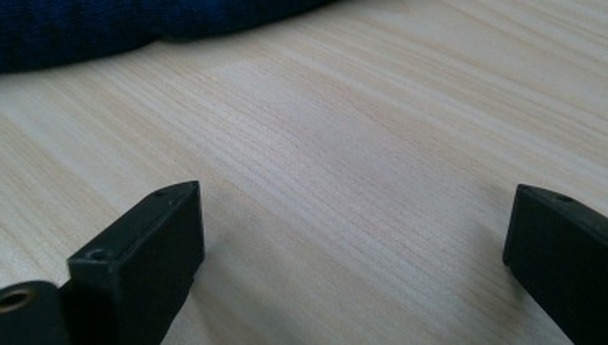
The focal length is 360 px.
Prompt: Say the depth of point column 337, row 327. Use a full sentence.
Response: Point column 337, row 327 appears at a camera distance of 4 in.

Prompt: Quick one: depth of the table near column 365, row 130? Use a full sentence.
Response: The image puts the table near column 365, row 130 at a depth of 5 in.

Prompt: What is the distance between the camera and point column 184, row 137? Use a full sentence.
Response: Point column 184, row 137 sits 5 in from the camera.

Prompt: What distance separates point column 337, row 327 from point column 184, row 137? Use a full sentence.
Response: The actual distance between point column 337, row 327 and point column 184, row 137 is close to 3 in.

Prompt: Out of point column 424, row 331 and point column 152, row 266, which is closer in? Use a full sentence.
Response: Comparing point column 424, row 331 with point column 152, row 266, the nearer to the camera is point column 152, row 266.

Prompt: How far is point column 603, row 71 from me, looking through this camera? Use a full sentence.
Response: From the viewpoint of this photo, point column 603, row 71 is 5 in away.

Prompt: From this vantage point, how far off is point column 206, row 132? Use a full sentence.
Response: The range from the camera to point column 206, row 132 is 5 in.

